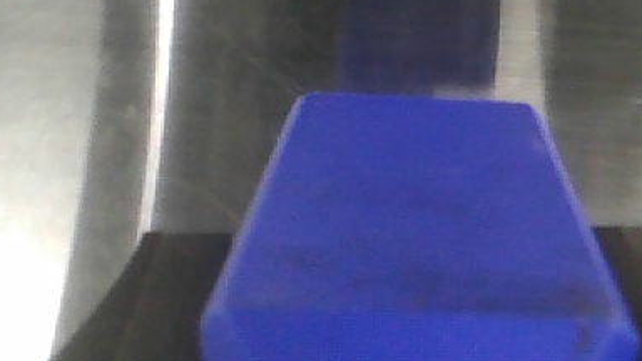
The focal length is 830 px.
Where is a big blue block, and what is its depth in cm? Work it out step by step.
Location: (415, 326)
Endpoints: (213, 292), (617, 292)
Span in pixels = 617 - 213 = 404 px
True span ~ 3.7 cm
Depth = focal length * true span / span in pixels = 830 * 3.7 / 404 = 7.6 cm
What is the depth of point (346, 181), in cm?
9.8
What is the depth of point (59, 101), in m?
0.197
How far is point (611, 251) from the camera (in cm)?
10.2
